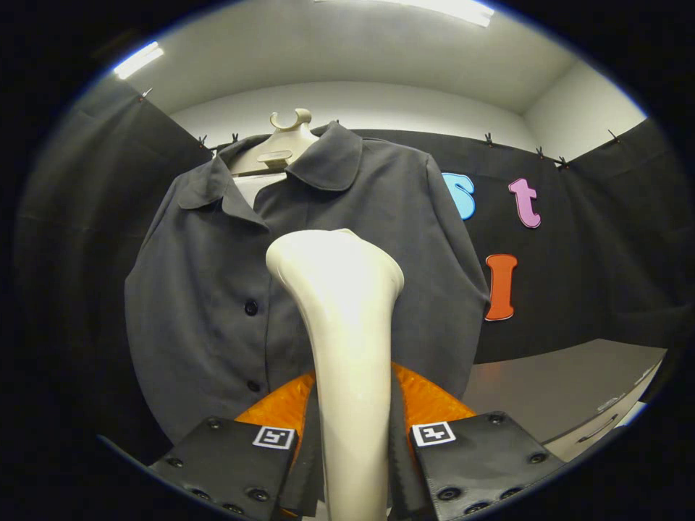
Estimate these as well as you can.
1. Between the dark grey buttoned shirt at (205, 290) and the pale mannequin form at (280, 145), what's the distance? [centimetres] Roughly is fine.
Around 24 centimetres
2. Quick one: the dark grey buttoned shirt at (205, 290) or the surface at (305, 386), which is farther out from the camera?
The dark grey buttoned shirt at (205, 290)
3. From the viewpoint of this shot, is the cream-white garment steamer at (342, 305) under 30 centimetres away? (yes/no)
Yes
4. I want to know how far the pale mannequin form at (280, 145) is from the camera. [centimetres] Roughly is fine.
Around 30 centimetres
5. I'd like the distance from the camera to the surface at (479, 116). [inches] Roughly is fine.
Around 63 inches
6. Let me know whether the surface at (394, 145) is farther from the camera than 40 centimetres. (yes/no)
No
